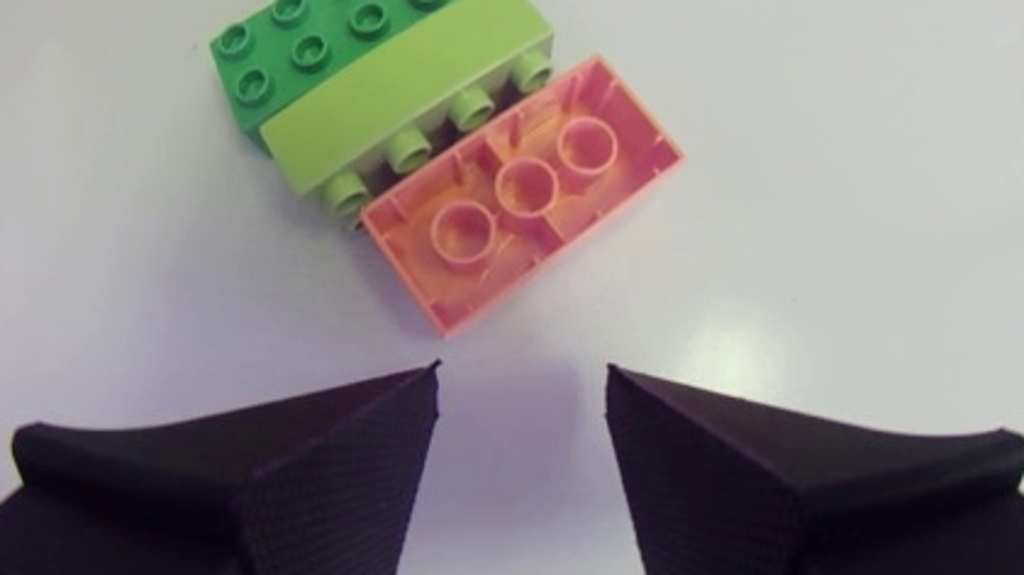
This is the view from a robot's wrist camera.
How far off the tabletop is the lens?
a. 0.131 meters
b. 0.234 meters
a. 0.131 meters
